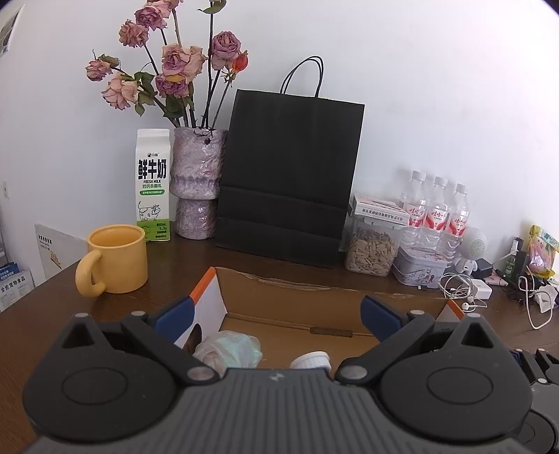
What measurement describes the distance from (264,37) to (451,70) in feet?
1.519

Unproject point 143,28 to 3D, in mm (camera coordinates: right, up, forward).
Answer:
(-268, 410, 347)

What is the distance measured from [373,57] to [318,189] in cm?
35.3

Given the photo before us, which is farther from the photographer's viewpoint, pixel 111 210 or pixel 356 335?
pixel 111 210

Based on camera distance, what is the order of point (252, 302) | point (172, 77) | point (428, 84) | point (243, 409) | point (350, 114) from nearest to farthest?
point (243, 409) < point (252, 302) < point (172, 77) < point (350, 114) < point (428, 84)

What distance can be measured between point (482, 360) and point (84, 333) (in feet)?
0.431

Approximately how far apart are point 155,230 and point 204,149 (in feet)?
0.641

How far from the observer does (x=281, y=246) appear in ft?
1.704

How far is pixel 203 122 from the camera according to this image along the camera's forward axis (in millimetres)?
466

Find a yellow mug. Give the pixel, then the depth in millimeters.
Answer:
(115, 258), 306 millimeters

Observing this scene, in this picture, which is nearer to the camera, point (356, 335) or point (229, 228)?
point (356, 335)

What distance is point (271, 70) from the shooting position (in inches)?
20.31

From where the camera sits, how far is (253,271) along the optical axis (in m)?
0.468

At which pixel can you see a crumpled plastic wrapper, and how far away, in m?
(227, 349), 0.202 m

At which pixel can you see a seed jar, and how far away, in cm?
(372,251), 49.0 cm

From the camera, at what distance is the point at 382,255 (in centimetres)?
49.0

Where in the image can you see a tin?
[419, 269]

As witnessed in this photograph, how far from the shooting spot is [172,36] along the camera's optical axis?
1.648 feet

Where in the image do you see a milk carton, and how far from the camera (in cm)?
[153,184], 47.0 cm

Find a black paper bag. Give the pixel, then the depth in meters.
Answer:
(287, 178), 0.485 meters

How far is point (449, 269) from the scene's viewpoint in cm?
55.5

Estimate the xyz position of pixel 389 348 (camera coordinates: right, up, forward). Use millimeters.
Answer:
(35, -36, 70)

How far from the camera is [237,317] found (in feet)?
1.068
